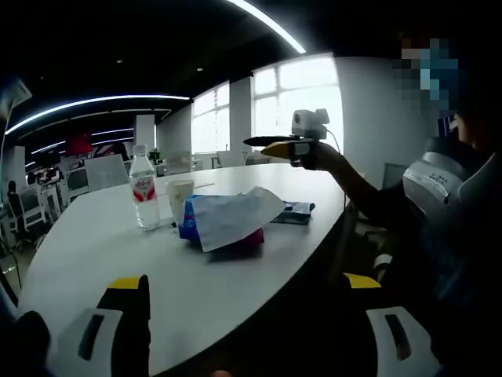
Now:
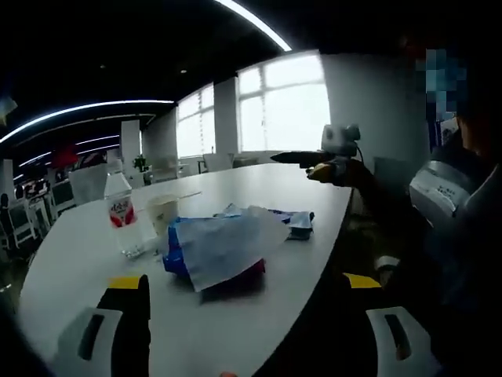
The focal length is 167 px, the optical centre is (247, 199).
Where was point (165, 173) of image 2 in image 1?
[178, 167]
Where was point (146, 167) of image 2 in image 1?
[160, 161]
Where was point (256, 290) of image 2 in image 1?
[254, 256]
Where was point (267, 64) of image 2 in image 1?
[282, 65]
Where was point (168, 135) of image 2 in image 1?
[183, 131]
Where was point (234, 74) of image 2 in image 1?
[249, 73]
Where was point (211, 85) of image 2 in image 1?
[227, 83]
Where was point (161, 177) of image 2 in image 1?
[174, 170]
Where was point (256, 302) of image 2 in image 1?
[254, 265]
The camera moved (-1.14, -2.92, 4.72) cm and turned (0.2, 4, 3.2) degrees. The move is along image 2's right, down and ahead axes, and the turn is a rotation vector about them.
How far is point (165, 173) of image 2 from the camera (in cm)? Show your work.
In image 1: (178, 167)
Lens distortion: too large to triangulate
Depth ≈ 281.2 cm
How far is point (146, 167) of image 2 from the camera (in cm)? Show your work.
In image 1: (160, 161)
Lens distortion: too large to triangulate
Depth ≈ 312.7 cm
